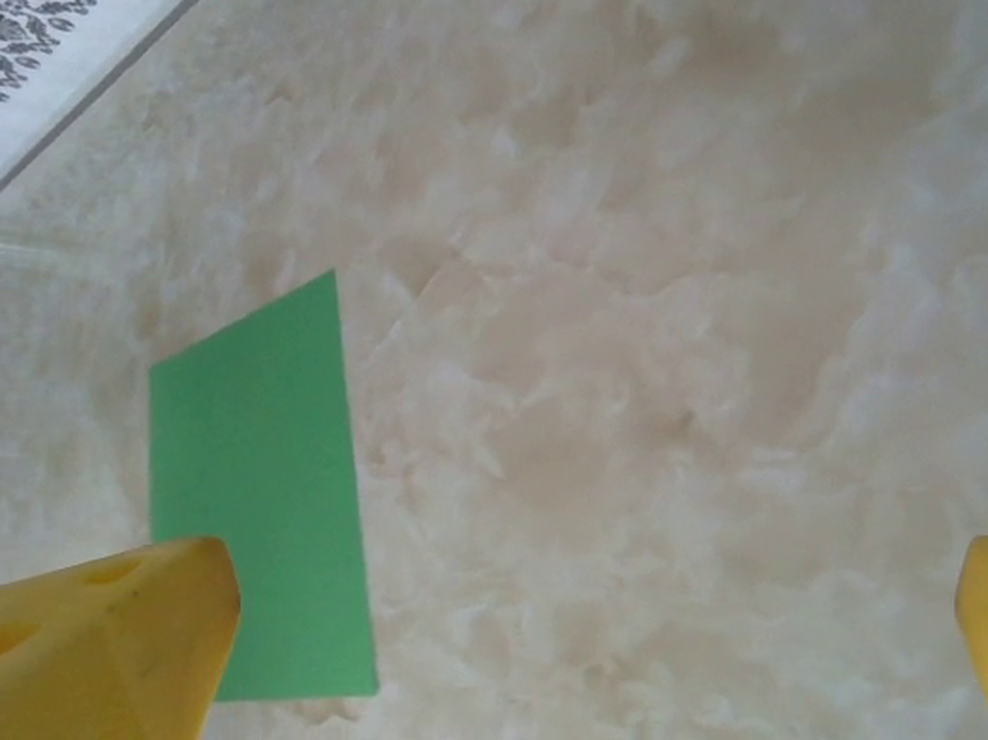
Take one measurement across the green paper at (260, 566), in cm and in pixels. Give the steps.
Actual size ≈ 19.3 cm
Edge pixels: (235, 324), (274, 698)
Size in pixels = sqrt((274 - 235)^2 + (698 - 324)^2) = 376 px
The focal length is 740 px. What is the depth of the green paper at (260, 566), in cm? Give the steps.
Depth = focal length * actual size / size in pixels = 740 * 19.3 / 376 = 38.0 cm
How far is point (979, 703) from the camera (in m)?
0.186
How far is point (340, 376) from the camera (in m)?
0.352
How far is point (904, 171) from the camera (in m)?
0.214
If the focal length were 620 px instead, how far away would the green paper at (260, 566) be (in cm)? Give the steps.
Depth = focal length * actual size / size in pixels = 620 * 19.3 / 376 = 31.8 cm
